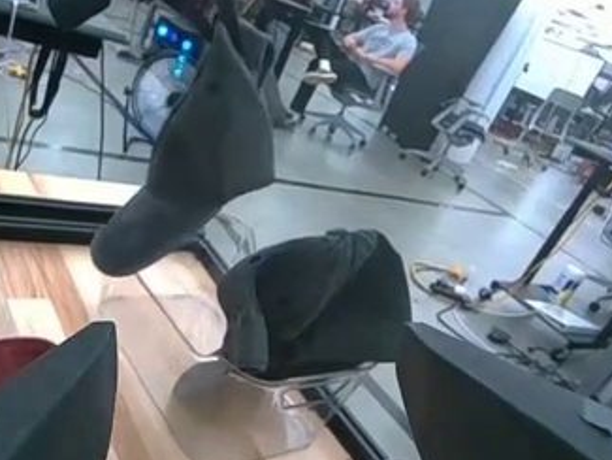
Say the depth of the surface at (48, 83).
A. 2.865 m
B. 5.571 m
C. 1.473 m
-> C.
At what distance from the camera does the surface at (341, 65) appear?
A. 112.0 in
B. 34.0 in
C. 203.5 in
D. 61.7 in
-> C.
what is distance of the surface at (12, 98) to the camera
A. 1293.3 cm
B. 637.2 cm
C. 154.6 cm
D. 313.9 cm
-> D.
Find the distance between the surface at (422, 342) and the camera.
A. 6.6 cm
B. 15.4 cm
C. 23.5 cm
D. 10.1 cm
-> D.
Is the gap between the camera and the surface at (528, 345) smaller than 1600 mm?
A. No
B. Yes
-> A.
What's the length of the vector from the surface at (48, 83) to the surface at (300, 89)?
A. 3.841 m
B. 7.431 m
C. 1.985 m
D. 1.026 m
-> A.
